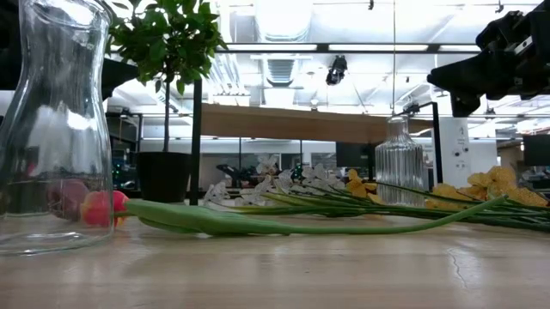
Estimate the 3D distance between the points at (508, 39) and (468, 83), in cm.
8.2
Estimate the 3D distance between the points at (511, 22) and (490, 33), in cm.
3.1
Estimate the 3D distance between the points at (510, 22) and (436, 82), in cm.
11.7
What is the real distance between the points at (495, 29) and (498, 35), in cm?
1.0
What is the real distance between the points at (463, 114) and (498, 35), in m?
0.121
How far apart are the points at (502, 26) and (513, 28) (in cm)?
5.7
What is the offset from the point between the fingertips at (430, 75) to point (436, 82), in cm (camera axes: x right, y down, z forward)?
1.0, 0.9, 0.2
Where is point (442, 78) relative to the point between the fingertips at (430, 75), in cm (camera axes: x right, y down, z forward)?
1.0, 0.6, -1.0
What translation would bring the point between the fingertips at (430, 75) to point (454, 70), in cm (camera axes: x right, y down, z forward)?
2.2, -0.2, -1.8
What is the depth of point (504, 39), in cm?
39.1
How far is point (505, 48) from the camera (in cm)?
39.4
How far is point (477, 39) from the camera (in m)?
0.433
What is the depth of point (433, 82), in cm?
41.1
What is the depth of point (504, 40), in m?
0.392
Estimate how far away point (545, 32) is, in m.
0.307
